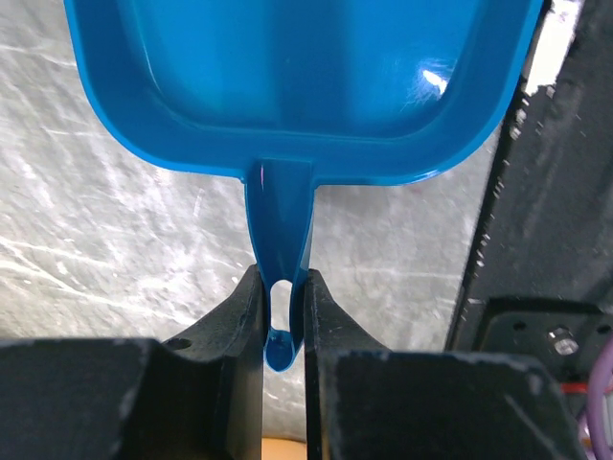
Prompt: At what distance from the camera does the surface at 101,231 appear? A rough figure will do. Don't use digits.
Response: Nineteen centimetres.

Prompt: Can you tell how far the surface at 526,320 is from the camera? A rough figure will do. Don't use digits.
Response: Nineteen centimetres.

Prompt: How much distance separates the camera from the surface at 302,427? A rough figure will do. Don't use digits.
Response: Twenty-eight centimetres.

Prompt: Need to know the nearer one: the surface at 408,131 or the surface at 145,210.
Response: The surface at 408,131.

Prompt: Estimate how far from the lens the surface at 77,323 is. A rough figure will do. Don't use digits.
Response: Twenty-four centimetres.

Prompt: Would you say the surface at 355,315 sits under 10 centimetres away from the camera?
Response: Nope.

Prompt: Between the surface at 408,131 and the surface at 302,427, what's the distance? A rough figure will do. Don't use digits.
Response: Twenty-five centimetres.

